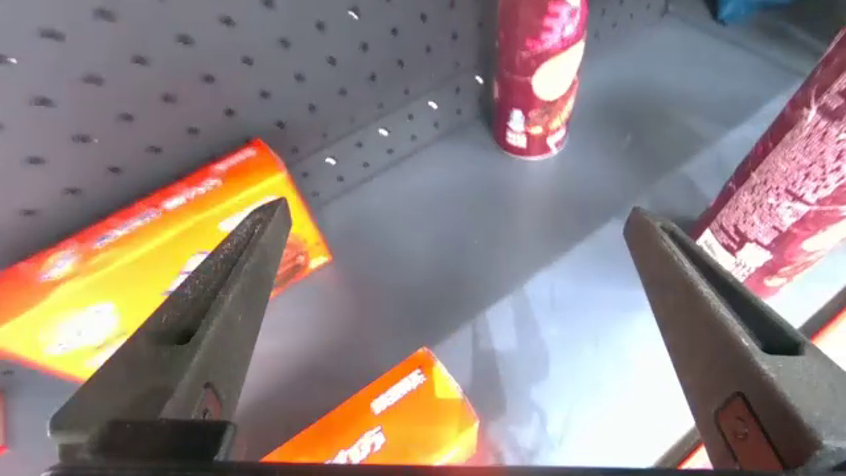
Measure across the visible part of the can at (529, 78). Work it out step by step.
Actual size ≈ 5.9 cm
Endpoints: (496, 76), (577, 81)
Apparent size = √((577 - 496)² + (81 - 76)²) = 81 px
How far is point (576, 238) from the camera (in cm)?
32.2
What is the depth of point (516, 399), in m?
0.26
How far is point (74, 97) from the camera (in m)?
0.20
